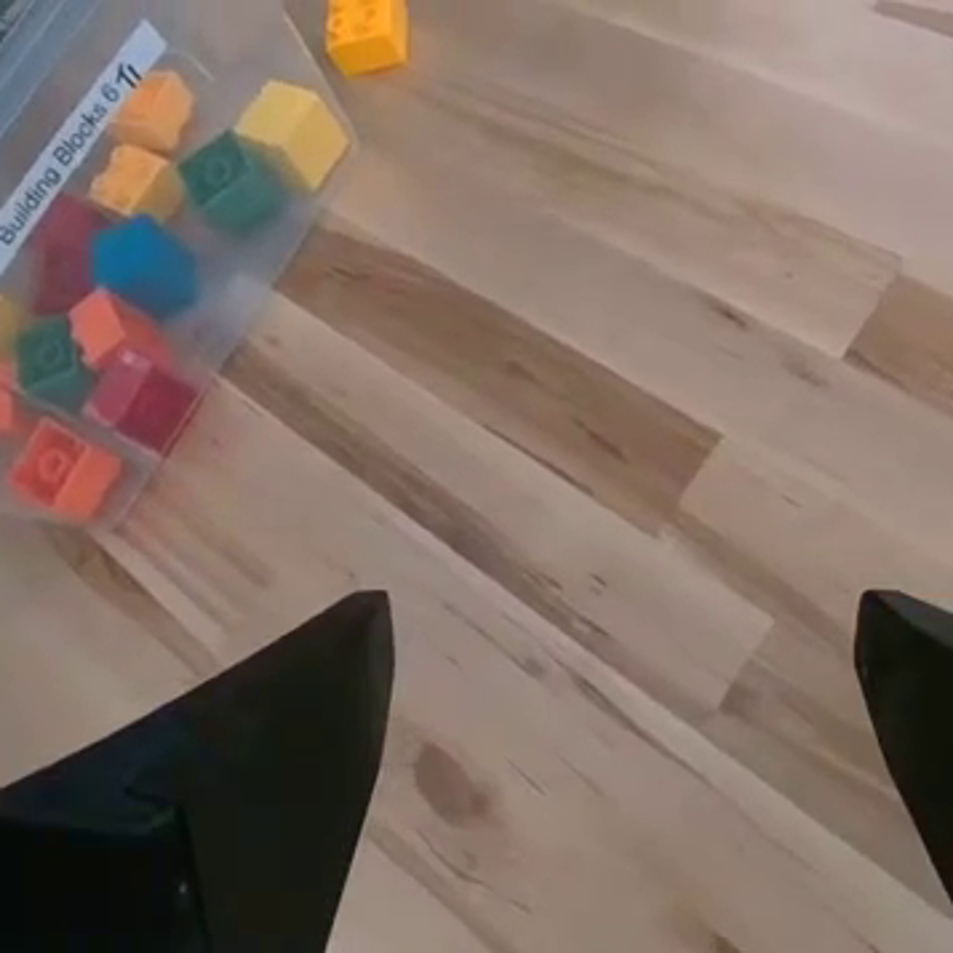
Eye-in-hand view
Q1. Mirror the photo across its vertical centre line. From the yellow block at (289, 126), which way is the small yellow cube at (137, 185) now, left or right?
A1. right

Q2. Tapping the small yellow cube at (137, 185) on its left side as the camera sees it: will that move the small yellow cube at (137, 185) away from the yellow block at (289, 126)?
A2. no

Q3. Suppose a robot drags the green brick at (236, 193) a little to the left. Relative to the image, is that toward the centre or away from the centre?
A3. away from the centre

